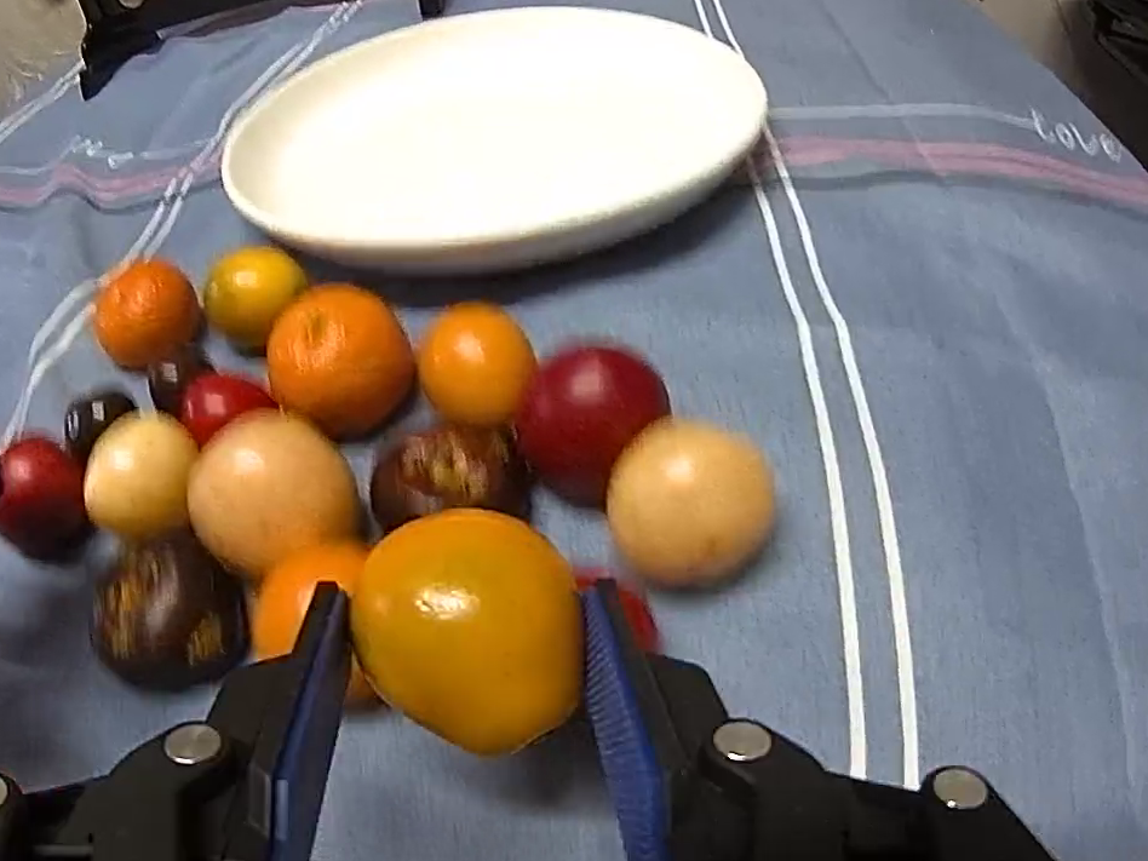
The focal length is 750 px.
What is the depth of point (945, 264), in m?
0.24
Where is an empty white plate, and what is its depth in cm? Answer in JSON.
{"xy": [492, 138], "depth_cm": 35.0}
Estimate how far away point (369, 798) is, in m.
0.15
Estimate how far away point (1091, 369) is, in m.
0.19
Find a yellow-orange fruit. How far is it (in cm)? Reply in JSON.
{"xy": [470, 623], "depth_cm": 10.7}
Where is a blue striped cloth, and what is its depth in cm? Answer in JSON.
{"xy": [1025, 374], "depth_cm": 19.3}
